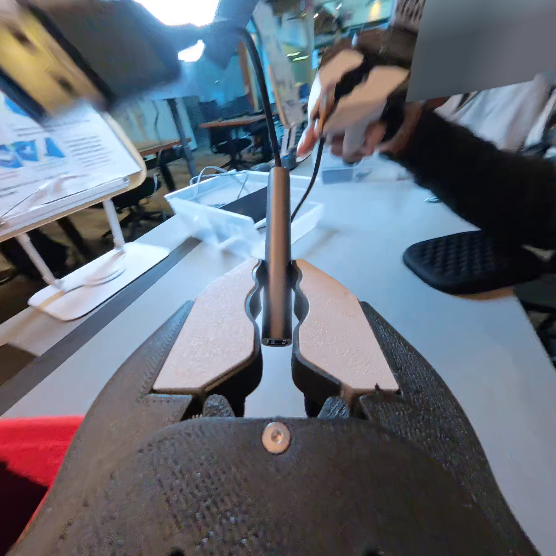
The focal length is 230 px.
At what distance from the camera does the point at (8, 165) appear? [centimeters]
roughly 32.4 cm

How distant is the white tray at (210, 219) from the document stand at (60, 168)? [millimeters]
roughly 237 mm

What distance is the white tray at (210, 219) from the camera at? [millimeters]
roughly 460 mm

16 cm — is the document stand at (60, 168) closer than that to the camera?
no

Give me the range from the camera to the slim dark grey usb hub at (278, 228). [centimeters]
roughly 13.2 cm

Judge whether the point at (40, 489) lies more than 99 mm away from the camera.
yes

